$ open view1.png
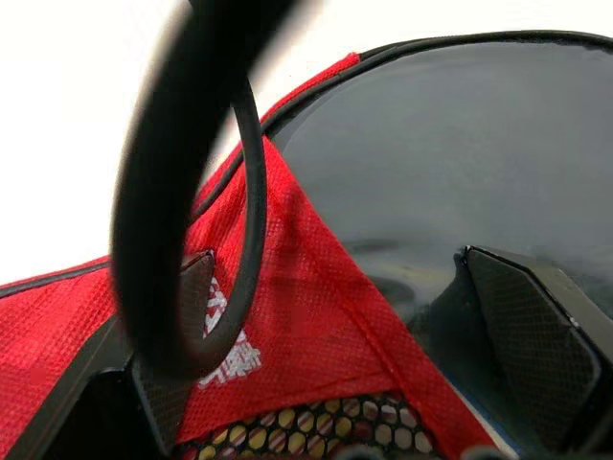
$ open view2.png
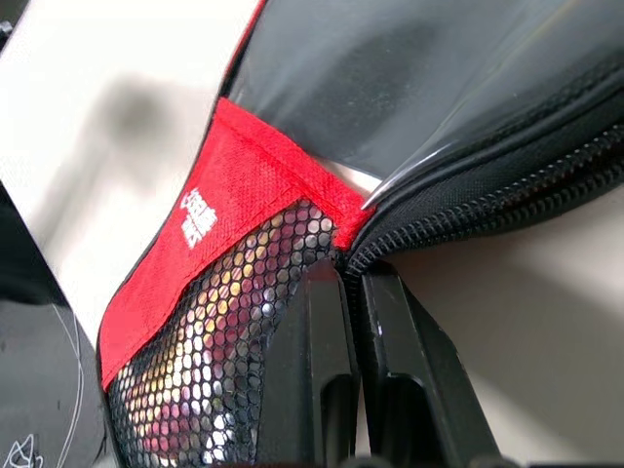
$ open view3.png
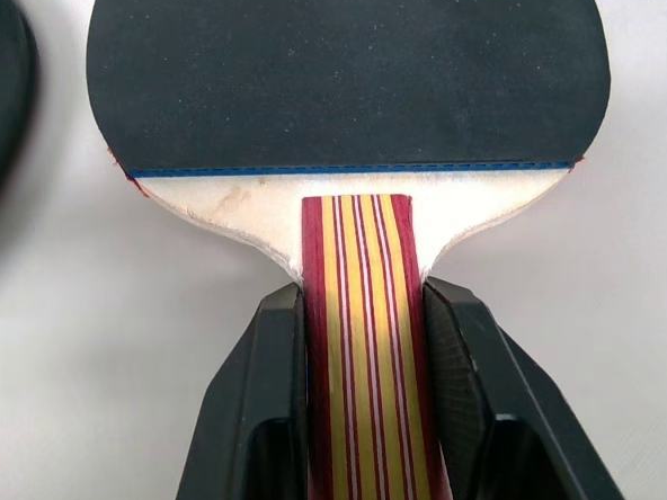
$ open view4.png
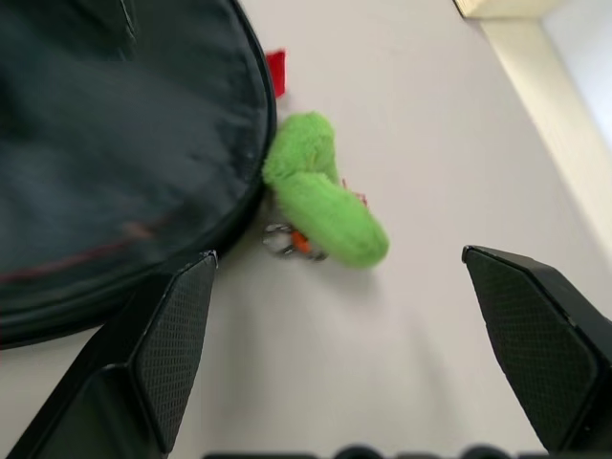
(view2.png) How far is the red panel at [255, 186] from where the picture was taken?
It's roughly 122 millimeters from the lens.

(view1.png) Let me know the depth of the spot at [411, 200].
About 110 millimeters from the camera.

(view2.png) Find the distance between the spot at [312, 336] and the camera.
Estimated at 66 millimeters.

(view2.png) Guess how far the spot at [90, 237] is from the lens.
I'd estimate 250 millimeters.

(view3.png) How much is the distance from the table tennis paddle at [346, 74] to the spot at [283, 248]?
approx 48 millimeters

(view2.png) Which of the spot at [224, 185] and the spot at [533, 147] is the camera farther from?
That's the spot at [224, 185].

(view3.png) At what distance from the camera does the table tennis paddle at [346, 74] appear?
Approximately 112 millimeters.

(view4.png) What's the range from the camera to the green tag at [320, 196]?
Somewhere near 149 millimeters.

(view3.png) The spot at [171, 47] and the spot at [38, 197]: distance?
That's roughly 57 millimeters.

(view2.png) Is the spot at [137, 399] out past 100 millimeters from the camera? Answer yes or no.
yes

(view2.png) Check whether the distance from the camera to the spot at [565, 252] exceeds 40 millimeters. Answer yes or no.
yes

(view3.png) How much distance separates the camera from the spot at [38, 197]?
It's 122 millimeters away.

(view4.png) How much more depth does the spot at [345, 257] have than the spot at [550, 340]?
It's 85 millimeters deeper.

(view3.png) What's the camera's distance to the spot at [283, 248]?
I'd say 98 millimeters.

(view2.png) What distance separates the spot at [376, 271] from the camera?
Somewhere near 80 millimeters.

